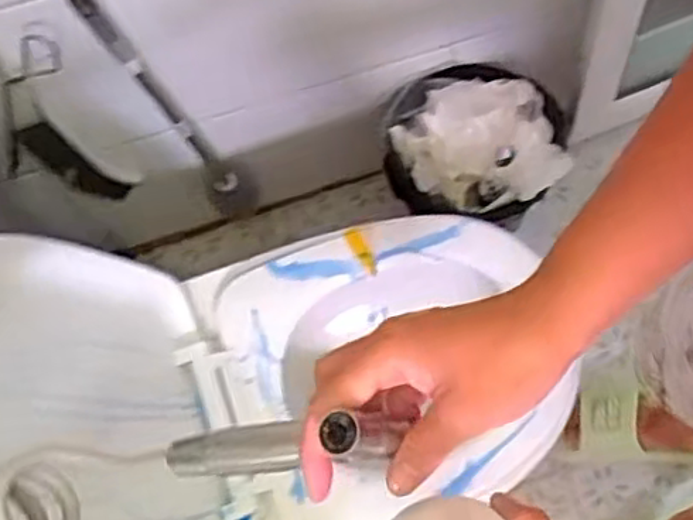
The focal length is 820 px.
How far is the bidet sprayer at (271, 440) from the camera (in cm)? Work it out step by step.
Endpoints: (166, 460), (407, 429)
Physical span ≈ 11.7 cm
Apparent span = √((407 - 166)² + (460 - 429)²) = 243 px
Depth = focal length · physical span / apparent span = 820 · 11.7 / 243 = 39.5 cm
